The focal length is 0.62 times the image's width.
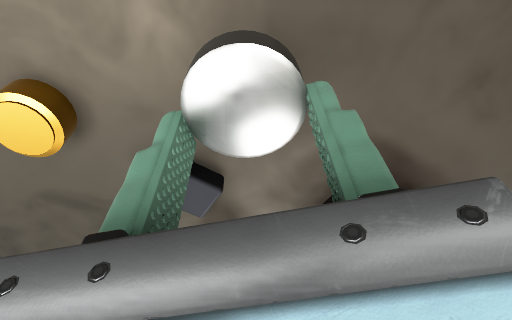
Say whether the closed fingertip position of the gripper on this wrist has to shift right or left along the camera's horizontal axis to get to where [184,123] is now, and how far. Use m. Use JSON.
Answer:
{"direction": "left", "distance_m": 0.029}

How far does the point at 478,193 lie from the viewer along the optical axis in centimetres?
6.0

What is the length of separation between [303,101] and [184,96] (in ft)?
0.17

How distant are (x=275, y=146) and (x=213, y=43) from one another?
53mm

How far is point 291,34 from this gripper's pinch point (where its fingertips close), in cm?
8.9

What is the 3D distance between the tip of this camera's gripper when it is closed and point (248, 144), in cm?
1.4

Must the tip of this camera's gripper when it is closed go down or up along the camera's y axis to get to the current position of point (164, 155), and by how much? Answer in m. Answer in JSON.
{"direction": "down", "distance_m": 0.019}

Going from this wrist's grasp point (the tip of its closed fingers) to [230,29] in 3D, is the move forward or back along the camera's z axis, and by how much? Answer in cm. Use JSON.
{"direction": "forward", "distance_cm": 5.6}

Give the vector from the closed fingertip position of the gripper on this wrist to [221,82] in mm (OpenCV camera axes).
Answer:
(-11, -11, -17)

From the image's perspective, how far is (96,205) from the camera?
0.30m

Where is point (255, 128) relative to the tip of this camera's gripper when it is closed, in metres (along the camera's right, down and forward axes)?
(0.004, 0.006, -0.004)

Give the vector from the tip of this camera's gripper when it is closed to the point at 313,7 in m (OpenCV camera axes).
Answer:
(0.039, -0.074, 0.049)

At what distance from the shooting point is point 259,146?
0.15 m

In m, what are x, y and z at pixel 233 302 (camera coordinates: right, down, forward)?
(-0.004, 0.024, 0.054)

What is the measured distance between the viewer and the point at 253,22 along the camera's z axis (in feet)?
0.67

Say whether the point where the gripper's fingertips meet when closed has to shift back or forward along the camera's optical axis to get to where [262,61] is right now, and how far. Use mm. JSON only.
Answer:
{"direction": "back", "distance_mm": 22}

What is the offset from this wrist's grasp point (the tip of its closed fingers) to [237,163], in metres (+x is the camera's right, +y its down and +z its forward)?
(-0.012, 0.024, 0.122)

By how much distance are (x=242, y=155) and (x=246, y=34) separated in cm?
5.5

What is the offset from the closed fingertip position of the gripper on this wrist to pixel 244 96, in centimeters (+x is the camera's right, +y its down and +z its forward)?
(-0.1, -0.6, -1.3)

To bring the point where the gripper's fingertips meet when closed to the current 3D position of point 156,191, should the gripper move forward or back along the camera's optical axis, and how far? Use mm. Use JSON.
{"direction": "back", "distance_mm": 47}
